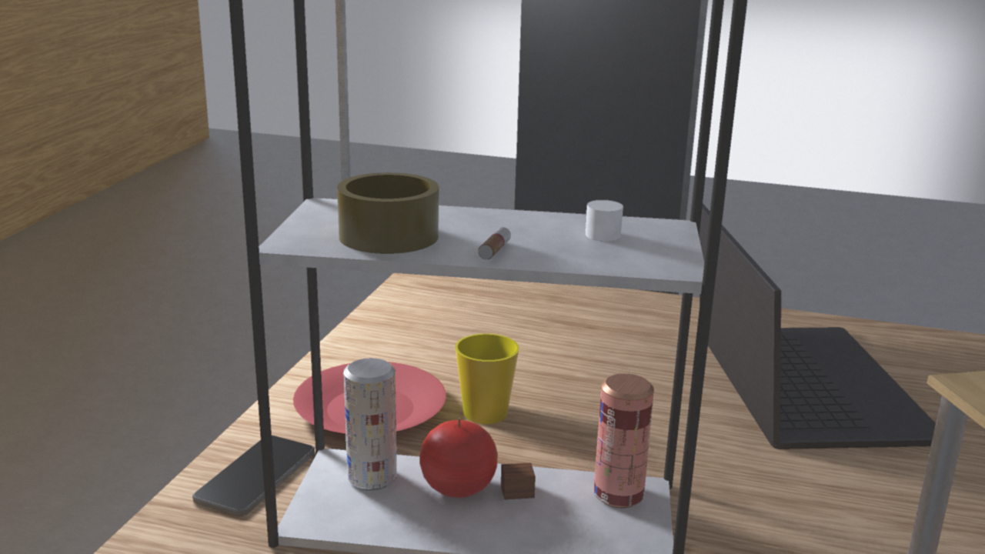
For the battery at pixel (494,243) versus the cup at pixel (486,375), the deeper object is the cup.
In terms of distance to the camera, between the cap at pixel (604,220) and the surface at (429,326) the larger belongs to the surface at (429,326).
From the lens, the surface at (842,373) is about 52in away.
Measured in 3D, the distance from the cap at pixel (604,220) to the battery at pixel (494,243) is 4in.
